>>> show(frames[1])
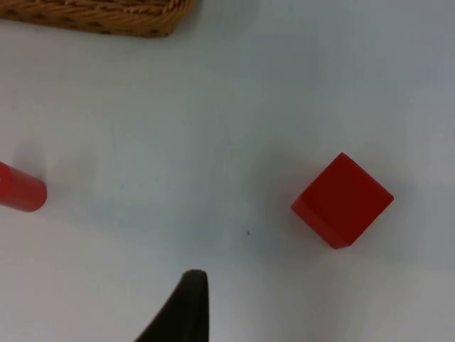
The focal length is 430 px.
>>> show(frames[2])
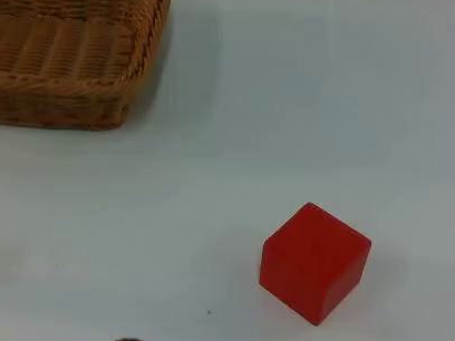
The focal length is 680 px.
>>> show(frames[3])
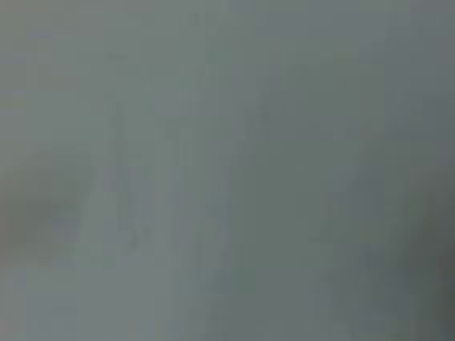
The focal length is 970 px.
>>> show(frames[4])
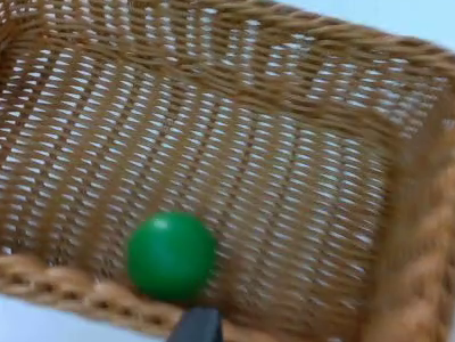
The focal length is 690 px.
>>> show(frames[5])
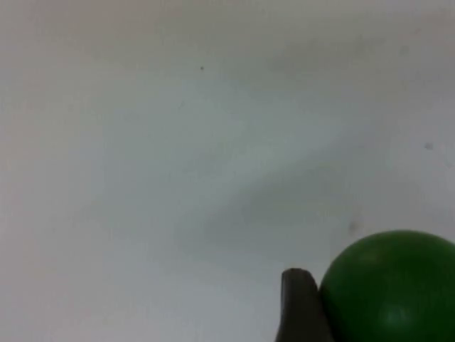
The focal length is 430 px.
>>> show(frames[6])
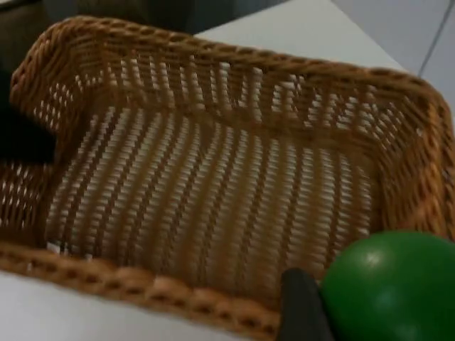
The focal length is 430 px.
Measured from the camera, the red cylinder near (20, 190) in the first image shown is 0.325 metres away.
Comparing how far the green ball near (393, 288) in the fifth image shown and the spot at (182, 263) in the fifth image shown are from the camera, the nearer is the green ball near (393, 288) in the fifth image shown.
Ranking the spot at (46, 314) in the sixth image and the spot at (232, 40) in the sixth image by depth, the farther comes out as the spot at (232, 40) in the sixth image.
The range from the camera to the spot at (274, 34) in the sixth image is 0.604 metres.
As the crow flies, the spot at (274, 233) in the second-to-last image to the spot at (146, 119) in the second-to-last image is 0.092 metres.
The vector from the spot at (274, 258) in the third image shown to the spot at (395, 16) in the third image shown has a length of 0.108 metres.
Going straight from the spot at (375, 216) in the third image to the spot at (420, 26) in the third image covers 0.079 metres.
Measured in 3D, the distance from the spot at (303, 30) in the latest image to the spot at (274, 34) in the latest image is 0.042 metres.
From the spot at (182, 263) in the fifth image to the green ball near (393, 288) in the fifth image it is 0.145 metres.
